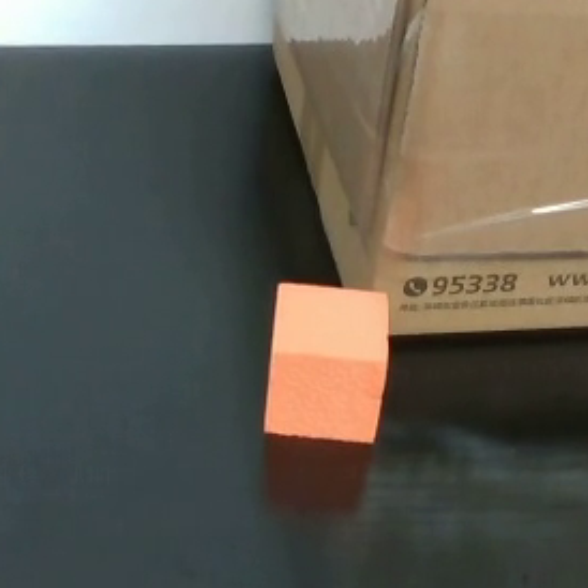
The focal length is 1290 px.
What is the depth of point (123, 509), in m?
0.402
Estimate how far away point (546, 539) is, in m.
0.396
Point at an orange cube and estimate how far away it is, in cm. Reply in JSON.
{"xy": [327, 363], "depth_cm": 41.0}
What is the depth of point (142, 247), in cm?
50.9
